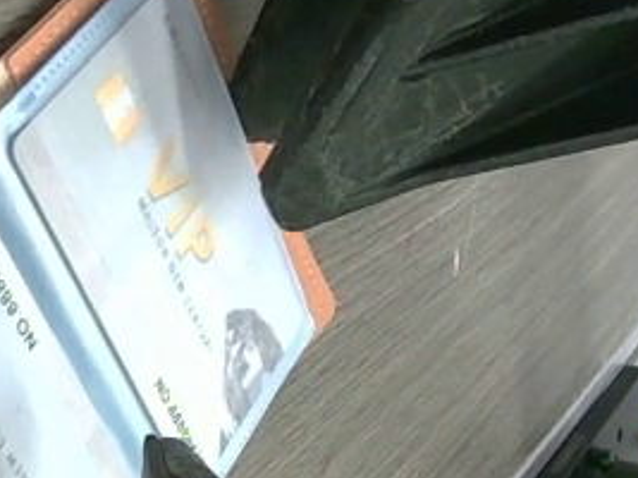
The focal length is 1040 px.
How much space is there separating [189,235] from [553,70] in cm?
6.9

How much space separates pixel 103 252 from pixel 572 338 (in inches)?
12.24

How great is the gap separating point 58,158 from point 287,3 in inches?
2.31

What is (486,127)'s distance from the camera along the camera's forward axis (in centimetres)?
19.8

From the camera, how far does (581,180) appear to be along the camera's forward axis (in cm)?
44.9

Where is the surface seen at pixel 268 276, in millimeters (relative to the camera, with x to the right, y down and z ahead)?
(-11, 8, 224)

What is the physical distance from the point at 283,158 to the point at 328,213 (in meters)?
0.015

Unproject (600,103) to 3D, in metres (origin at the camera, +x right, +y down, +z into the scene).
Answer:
(0.047, -0.023, 0.197)

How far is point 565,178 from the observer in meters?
0.434

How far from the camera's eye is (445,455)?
34.8 centimetres

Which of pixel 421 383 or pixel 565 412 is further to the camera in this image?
pixel 565 412

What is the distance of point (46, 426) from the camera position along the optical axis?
0.526 ft

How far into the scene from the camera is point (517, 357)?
398mm

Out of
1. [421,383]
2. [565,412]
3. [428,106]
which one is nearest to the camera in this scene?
[428,106]

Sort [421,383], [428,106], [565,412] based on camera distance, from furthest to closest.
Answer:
[565,412] > [421,383] > [428,106]

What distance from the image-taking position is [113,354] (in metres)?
0.182

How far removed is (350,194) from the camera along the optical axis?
197 millimetres

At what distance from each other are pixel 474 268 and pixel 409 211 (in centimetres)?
5.2

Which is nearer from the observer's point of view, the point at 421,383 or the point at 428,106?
the point at 428,106

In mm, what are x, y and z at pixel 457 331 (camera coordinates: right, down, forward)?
(42, 30, 350)

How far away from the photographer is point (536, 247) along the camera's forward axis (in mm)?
410

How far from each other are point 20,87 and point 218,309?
0.065m
